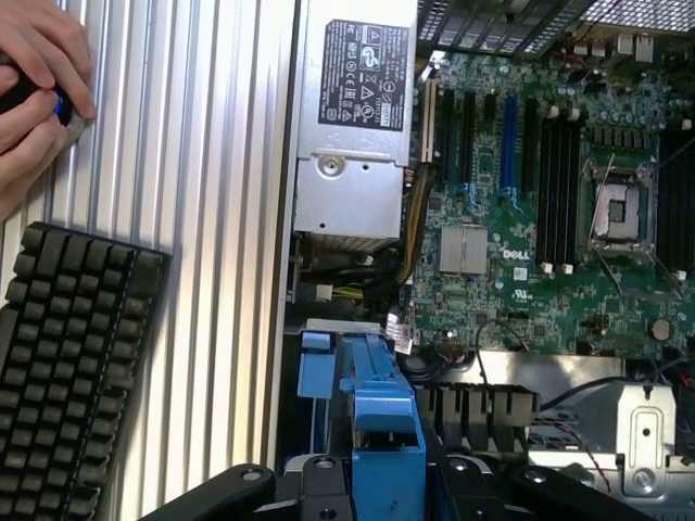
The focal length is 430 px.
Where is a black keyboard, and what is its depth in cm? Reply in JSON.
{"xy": [83, 293], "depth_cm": 36.3}
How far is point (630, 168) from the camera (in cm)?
40.9
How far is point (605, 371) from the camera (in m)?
0.424
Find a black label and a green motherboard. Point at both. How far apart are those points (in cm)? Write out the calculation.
Black label: at (365, 54), depth ≈ 25.1 cm
Green motherboard: at (619, 304), depth ≈ 41.1 cm
Difference in the image plane ≈ 30.1 cm
Depth difference = 41.1 - 25.1 = 16.0 cm
Total distance = √(difference in the image plane² + depth difference²) = √(30.1² + 16.0²) = 34.1 cm
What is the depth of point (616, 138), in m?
0.412
